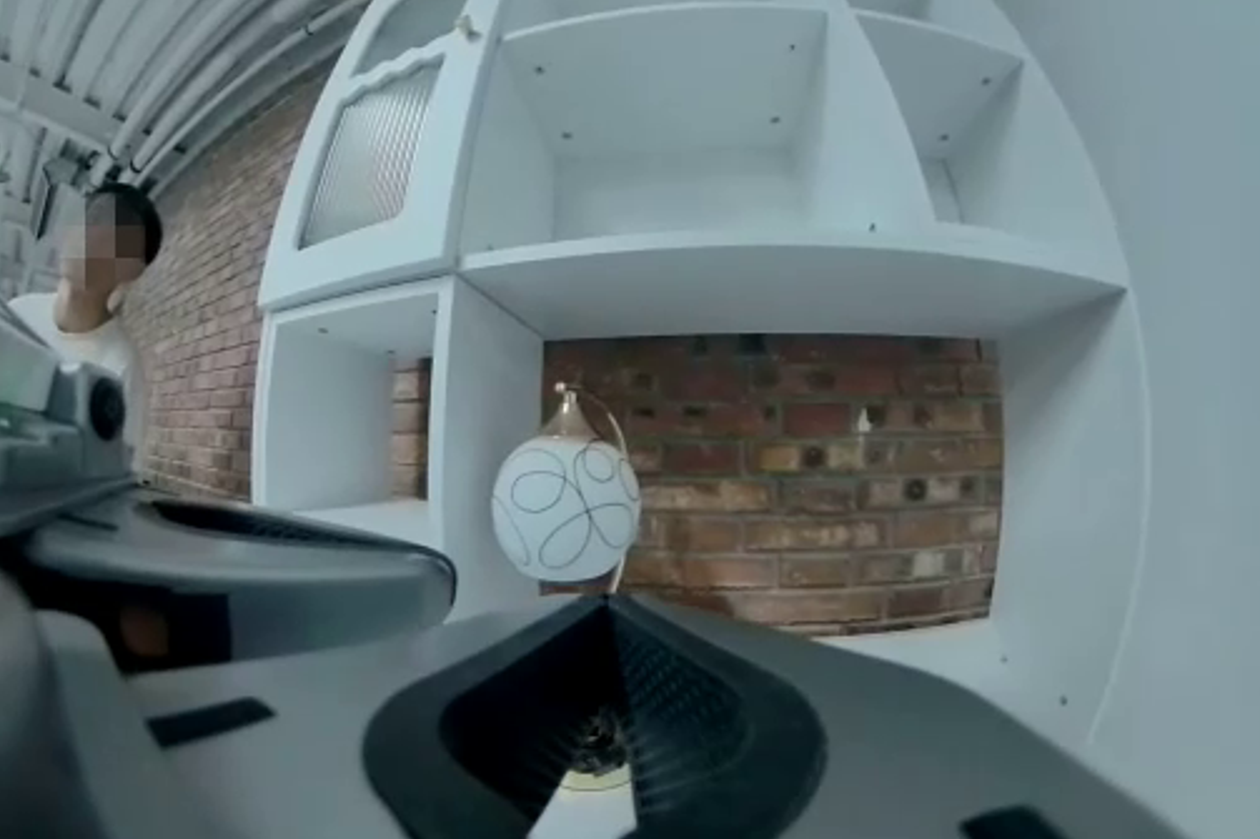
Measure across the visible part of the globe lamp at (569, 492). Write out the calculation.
Real span ≈ 11.7 cm
Endpoints: (503, 465), (637, 520)
Apparent span = √((637 - 503)² + (520 - 465)²) = 145 px
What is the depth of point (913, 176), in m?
0.245
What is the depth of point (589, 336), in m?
0.520
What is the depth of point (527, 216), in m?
0.456
